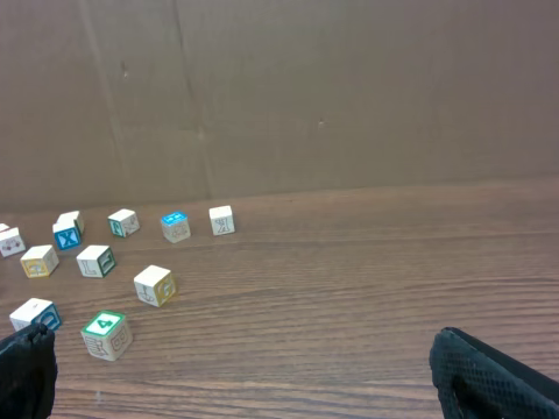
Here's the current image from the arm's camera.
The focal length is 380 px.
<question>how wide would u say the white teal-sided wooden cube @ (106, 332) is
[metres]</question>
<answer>0.04 metres</answer>
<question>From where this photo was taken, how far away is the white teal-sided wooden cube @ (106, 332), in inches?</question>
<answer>13 inches</answer>
